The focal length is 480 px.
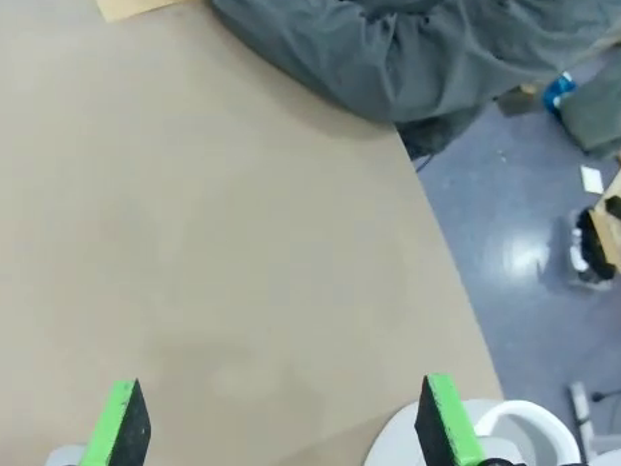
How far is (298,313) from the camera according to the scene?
429 mm

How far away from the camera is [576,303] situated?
1.679 m

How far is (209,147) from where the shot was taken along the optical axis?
451mm

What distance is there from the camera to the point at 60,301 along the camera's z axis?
1.218ft

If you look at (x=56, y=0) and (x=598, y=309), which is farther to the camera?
(x=598, y=309)

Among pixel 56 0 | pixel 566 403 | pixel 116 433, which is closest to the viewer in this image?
pixel 116 433

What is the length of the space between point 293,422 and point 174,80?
34.8 cm

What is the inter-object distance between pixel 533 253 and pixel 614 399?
745 millimetres

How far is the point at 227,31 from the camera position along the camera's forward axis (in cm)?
49.9

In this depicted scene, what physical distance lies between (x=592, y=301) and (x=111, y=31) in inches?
74.90

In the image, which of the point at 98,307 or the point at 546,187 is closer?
the point at 98,307

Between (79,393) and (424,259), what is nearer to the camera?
(79,393)

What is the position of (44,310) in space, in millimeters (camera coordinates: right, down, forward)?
(-225, 64, 365)

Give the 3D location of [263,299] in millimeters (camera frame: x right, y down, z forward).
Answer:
(-41, 59, 423)

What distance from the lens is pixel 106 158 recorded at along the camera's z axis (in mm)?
420

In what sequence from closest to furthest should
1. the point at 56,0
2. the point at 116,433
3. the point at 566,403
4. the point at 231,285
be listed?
the point at 116,433 < the point at 231,285 < the point at 56,0 < the point at 566,403

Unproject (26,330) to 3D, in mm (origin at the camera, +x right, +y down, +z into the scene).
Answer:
(-240, 81, 355)

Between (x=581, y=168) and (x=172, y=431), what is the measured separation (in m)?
2.059

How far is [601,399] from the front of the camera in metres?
1.615

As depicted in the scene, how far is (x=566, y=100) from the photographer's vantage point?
6.035 ft

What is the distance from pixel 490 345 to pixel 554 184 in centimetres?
75.7

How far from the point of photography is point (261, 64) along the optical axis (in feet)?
1.630

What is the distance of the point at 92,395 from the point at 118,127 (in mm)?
248
